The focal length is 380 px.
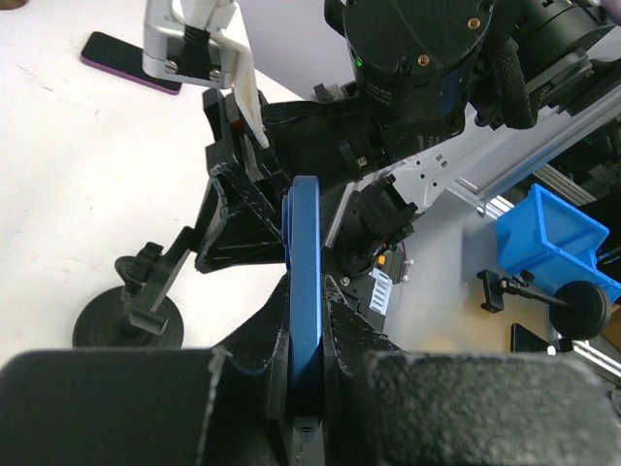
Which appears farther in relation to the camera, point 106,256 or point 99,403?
point 106,256

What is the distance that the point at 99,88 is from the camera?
0.56 m

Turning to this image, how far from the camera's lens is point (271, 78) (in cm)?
79.3

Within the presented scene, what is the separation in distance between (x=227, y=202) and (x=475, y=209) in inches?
28.26

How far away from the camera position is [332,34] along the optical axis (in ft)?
2.25

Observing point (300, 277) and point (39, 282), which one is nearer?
point (300, 277)

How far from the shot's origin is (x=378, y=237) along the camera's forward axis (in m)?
0.53

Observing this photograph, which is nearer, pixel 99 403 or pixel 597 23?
pixel 99 403

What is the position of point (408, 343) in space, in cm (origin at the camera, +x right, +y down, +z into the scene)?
(14.6, 15.8, 57.7)

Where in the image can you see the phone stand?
[131,315]

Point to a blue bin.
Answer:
(553, 238)

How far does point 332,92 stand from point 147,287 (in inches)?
6.92

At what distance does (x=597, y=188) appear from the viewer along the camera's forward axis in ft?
8.04

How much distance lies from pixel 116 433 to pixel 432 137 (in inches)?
8.63

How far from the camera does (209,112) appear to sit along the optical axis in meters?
0.22

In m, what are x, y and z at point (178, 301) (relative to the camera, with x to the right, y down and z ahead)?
(-0.164, 0.076, 0.461)

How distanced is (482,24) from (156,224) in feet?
1.47

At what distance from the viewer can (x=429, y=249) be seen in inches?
27.40

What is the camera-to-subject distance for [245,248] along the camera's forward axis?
264 millimetres
